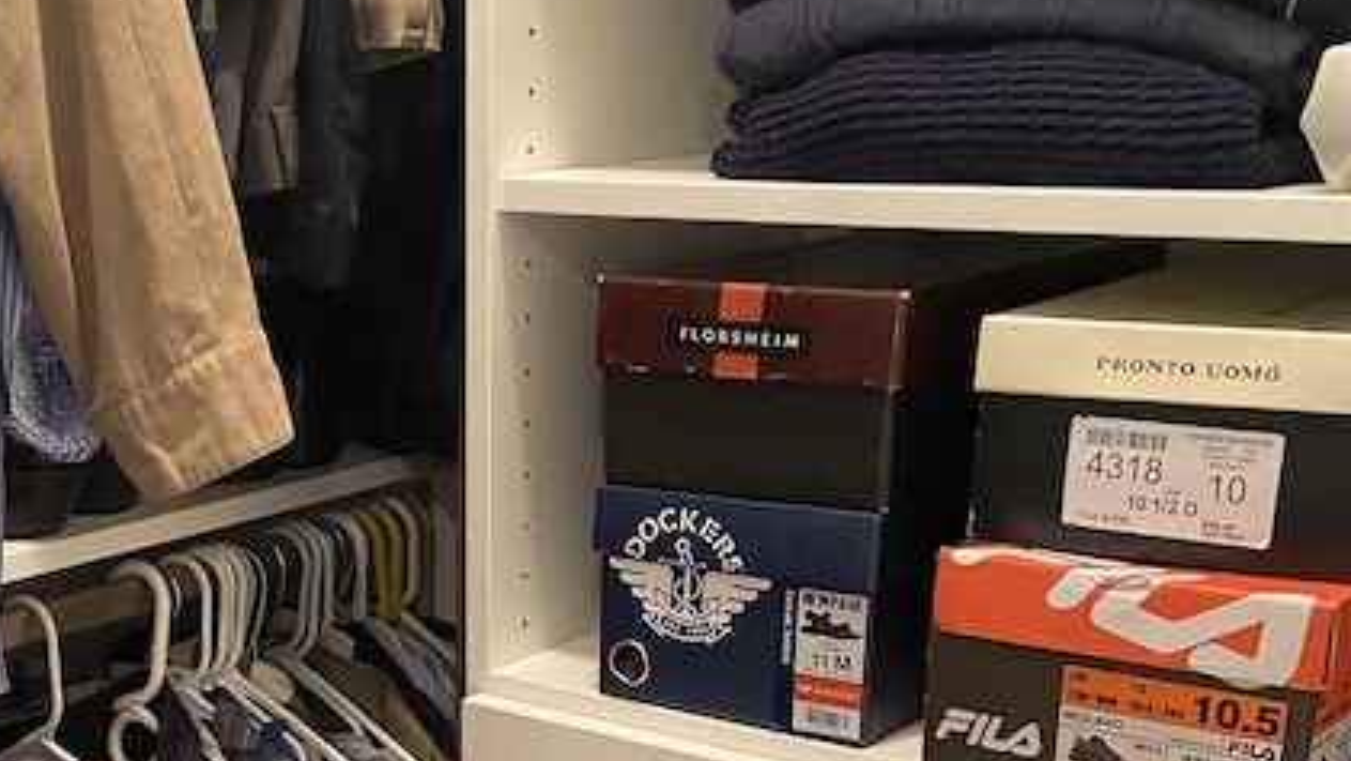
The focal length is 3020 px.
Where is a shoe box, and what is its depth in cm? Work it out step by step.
Location: (816, 364)
Edges: (604, 409), (1156, 255)
Size in pixels = sqrt((1156 - 604)**2 + (409 - 255)**2) = 573 px
Actual size ~ 33.1 cm
Depth = focal length * actual size / size in pixels = 3020 * 33.1 / 573 = 174.5 cm
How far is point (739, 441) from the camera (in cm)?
176.6
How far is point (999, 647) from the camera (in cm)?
164.1
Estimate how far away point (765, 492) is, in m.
1.765
